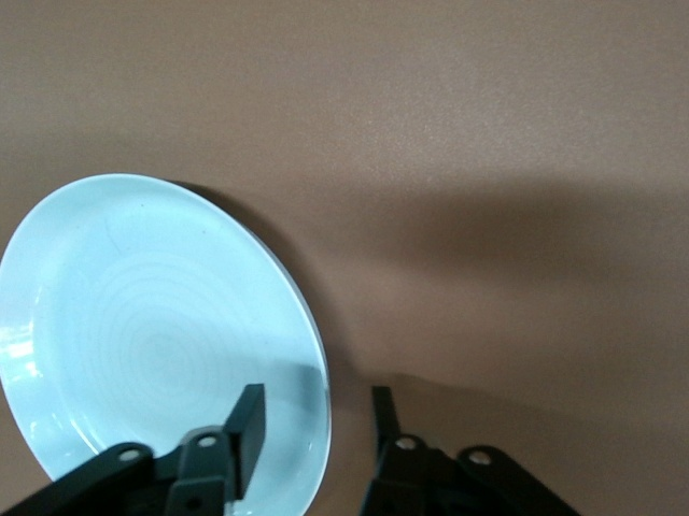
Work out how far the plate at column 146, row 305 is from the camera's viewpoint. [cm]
That's 20.0 cm.
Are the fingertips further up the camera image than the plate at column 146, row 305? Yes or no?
No.
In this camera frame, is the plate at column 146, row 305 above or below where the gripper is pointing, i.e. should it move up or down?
Camera frame says up.
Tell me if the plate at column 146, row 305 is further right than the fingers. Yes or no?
no
